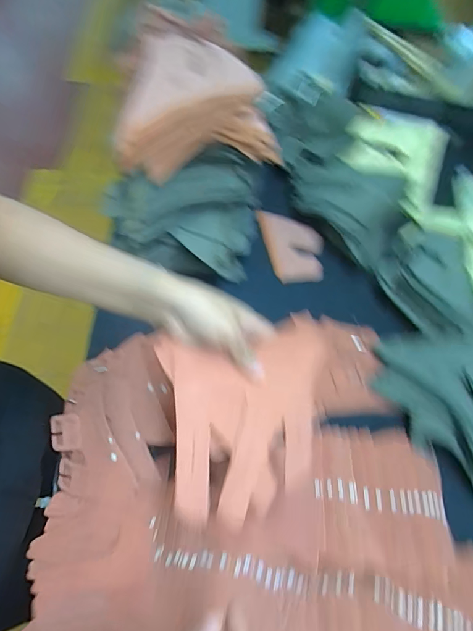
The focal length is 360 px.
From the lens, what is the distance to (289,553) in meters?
0.430

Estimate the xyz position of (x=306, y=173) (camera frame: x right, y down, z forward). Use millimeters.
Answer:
(133, -268, 690)

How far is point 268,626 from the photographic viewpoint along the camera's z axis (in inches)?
15.61

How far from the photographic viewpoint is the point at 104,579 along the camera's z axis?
0.423 m

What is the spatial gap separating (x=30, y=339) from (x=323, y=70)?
1294 millimetres

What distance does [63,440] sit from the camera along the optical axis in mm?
487

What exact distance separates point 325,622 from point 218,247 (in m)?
0.490

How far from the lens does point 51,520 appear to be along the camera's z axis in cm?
48.3

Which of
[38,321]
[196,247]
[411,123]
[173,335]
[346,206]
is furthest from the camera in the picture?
[38,321]

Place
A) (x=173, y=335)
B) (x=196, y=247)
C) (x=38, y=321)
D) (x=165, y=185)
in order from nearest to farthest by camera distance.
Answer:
(x=173, y=335) < (x=165, y=185) < (x=196, y=247) < (x=38, y=321)

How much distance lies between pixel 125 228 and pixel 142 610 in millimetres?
472

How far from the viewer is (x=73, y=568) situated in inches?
17.38

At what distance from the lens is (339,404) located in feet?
1.848

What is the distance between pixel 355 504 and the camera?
0.465 m

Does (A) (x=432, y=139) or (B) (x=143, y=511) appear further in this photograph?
(A) (x=432, y=139)

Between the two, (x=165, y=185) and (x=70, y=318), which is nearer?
(x=165, y=185)

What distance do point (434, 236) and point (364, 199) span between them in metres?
0.161

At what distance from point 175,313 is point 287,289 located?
371mm

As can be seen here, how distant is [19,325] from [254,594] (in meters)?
1.277

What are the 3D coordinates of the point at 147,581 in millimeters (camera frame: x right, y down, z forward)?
(-101, 302, 415)

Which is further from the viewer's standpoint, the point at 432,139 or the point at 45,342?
the point at 45,342

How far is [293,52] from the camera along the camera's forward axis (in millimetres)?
867

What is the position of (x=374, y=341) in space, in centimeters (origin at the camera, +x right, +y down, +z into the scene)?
(22.4, 4.3, 59.1)
